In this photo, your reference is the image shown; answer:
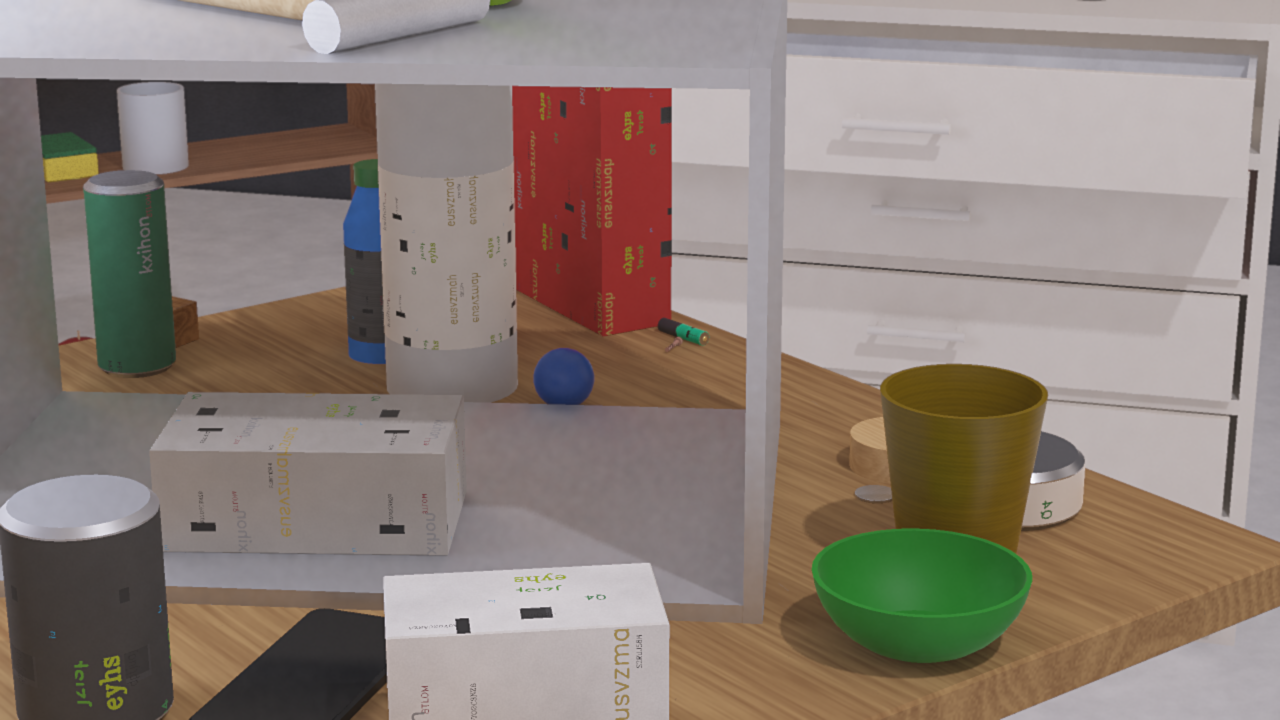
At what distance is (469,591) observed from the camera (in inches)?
42.85

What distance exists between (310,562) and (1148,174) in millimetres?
1326

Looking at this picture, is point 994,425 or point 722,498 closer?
point 994,425

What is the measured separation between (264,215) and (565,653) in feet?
11.68

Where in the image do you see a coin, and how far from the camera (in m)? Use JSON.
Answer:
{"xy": [874, 494], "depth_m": 1.401}

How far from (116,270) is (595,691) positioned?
2.129 ft

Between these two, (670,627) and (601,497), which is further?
(601,497)

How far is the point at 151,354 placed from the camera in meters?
1.60

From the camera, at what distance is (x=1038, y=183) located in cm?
241.3

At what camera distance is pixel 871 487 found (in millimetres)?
1411

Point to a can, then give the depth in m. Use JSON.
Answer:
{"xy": [130, 273], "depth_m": 1.582}

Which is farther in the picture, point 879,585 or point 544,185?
point 544,185

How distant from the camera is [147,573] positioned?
43.40 inches

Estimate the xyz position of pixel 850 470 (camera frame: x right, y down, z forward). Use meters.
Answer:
(0.128, 0.067, 1.443)

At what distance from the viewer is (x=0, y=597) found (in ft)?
4.17

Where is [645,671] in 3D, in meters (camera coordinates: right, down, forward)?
(0.002, 0.140, 1.062)

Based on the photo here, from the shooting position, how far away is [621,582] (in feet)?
3.60

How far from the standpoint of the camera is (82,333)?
3.84m

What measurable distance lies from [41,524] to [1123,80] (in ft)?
5.00
